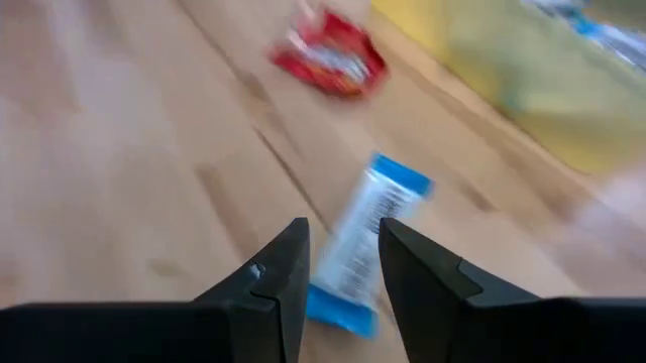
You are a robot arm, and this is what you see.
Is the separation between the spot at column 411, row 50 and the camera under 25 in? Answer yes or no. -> Yes
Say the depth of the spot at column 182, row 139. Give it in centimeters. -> 20.0 cm
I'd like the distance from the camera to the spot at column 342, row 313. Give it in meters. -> 0.142 m
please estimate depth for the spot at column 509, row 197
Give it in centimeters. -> 18.9 cm
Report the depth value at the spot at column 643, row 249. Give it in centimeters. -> 17.4 cm
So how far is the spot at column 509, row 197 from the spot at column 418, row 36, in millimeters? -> 148 mm
